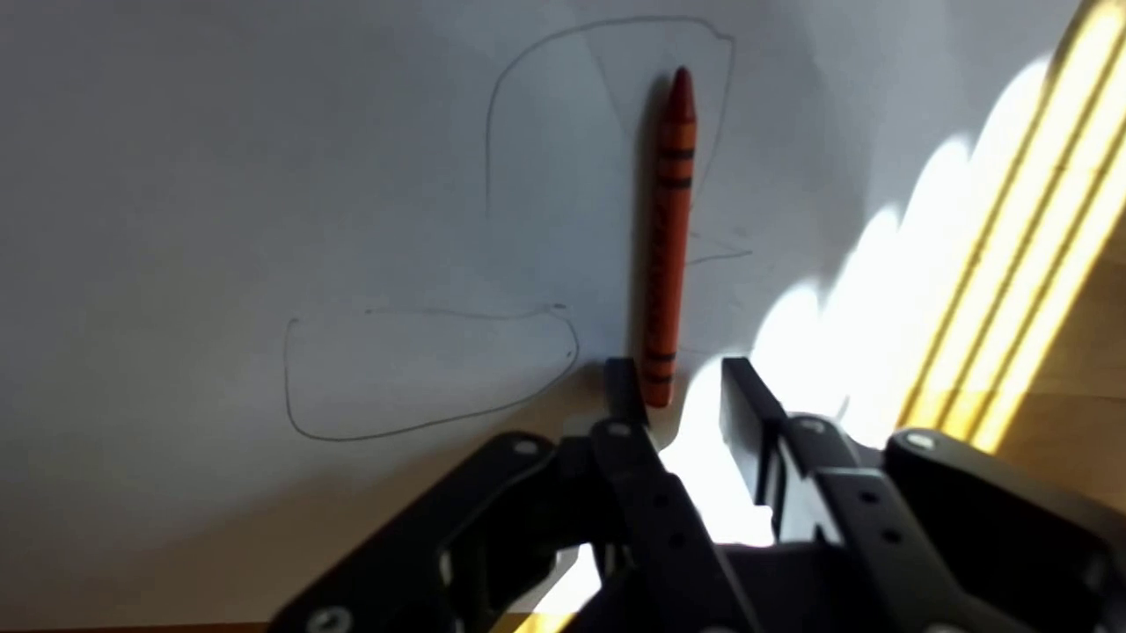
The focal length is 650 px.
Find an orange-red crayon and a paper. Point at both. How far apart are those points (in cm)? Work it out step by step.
Orange-red crayon: at (678, 121), depth ≈ 14.1 cm
Paper: at (322, 234), depth ≈ 13.8 cm
Offset across the image ≈ 8.0 cm
Depth offset = 14.1 − 13.8 = 0.3 cm
Straight-line distance = √(offset across the image² + depth offset²) = √(8.0² + 0.3²) = 8.0 cm
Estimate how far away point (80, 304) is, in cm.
13.3
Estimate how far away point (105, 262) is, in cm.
13.1
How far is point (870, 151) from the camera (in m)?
0.160
